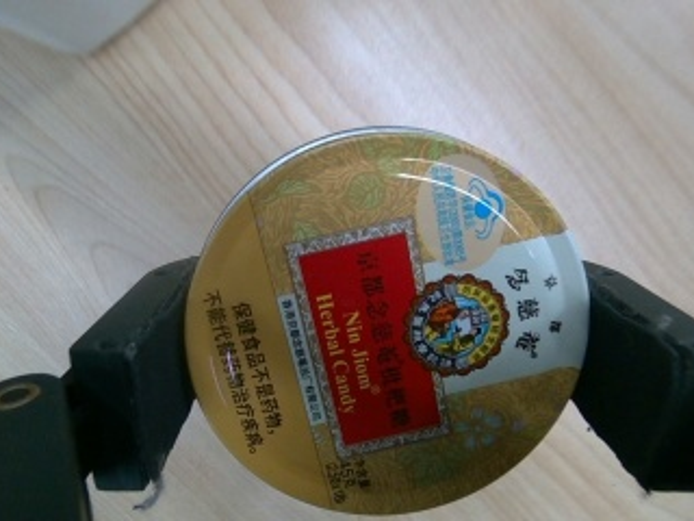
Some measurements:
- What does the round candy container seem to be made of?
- Metal
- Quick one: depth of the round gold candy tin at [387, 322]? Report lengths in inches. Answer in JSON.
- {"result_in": 2.7}
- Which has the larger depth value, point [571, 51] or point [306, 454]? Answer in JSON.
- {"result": "point [571, 51]"}
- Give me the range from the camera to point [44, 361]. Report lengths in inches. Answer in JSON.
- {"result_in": 7.4}
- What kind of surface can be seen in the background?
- It is a pale surface with a light wood grain.
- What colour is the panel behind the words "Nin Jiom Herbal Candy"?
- Red
